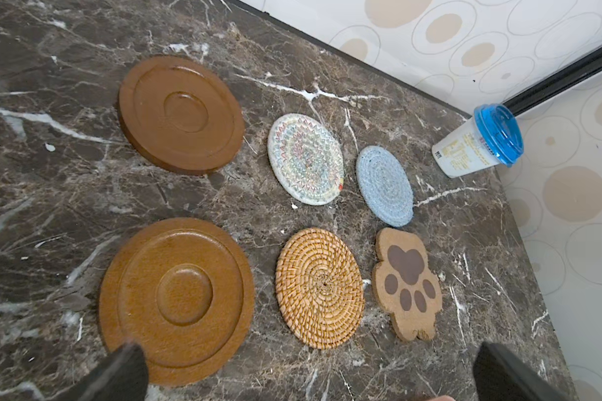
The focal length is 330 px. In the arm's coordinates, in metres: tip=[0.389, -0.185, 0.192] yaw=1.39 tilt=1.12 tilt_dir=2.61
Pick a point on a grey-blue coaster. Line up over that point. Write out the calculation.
Grey-blue coaster: pixel (380, 175)
Where the gripper would land: (147, 382)
Error right in the picture ≈ 0.239 m
Error up in the picture ≈ 0.225 m
Picture right, in the arm's axes = (cos(yaw), sin(yaw)) = (cos(1.39), sin(1.39)) = (0.180, 0.984)
Picture up, in the arm's axes = (-sin(yaw), cos(yaw)) = (-0.984, 0.180)
Move = error right * picture right + error up * picture up = 0.239 * (0.180, 0.984) + 0.225 * (-0.984, 0.180) = (-0.178, 0.276) m
Target = tip + move = (0.389, -0.185) + (-0.178, 0.276) = (0.211, 0.091) m
Distance to move = sqrt((-0.178)^2 + 0.276^2) = 0.328 m
Lined up already (within 0.02 m)? 0.328 >= 0.02, so no
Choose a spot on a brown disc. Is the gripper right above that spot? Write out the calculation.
Brown disc: pixel (175, 303)
Where the gripper would land: (147, 382)
Error right in the picture ≈ 0.008 m
Error up in the picture ≈ 0.047 m
Picture right, in the arm's axes = (cos(yaw), sin(yaw)) = (cos(1.39), sin(1.39)) = (0.180, 0.984)
Picture up, in the arm's axes = (-sin(yaw), cos(yaw)) = (-0.984, 0.180)
Move = error right * picture right + error up * picture up = 0.008 * (0.180, 0.984) + 0.047 * (-0.984, 0.180) = (-0.045, 0.016) m
Target = tip + move = (0.389, -0.185) + (-0.045, 0.016) = (0.344, -0.169) m
Distance to move = sqrt((-0.045)^2 + 0.016^2) = 0.048 m
Lined up (within 0.02 m)? 0.048 >= 0.02, so no
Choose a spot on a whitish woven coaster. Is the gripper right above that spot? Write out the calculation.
Whitish woven coaster: pixel (304, 150)
Where the gripper would land: (147, 382)
Error right in the picture ≈ 0.115 m
Error up in the picture ≈ 0.213 m
Picture right, in the arm's axes = (cos(yaw), sin(yaw)) = (cos(1.39), sin(1.39)) = (0.180, 0.984)
Picture up, in the arm's axes = (-sin(yaw), cos(yaw)) = (-0.984, 0.180)
Move = error right * picture right + error up * picture up = 0.115 * (0.180, 0.984) + 0.213 * (-0.984, 0.180) = (-0.189, 0.151) m
Target = tip + move = (0.389, -0.185) + (-0.189, 0.151) = (0.200, -0.034) m
Distance to move = sqrt((-0.189)^2 + 0.151^2) = 0.242 m
Lined up (within 0.02 m)? 0.242 >= 0.02, so no
